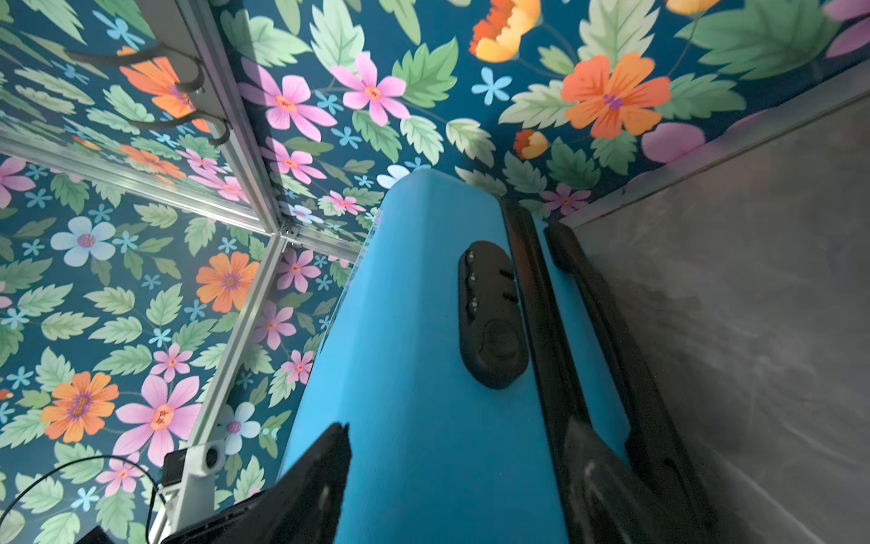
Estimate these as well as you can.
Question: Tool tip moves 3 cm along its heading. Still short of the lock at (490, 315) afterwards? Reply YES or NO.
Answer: YES

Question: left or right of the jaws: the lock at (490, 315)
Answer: Hmm, right.

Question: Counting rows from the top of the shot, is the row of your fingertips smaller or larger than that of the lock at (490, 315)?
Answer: The row number is larger for the fingertips.

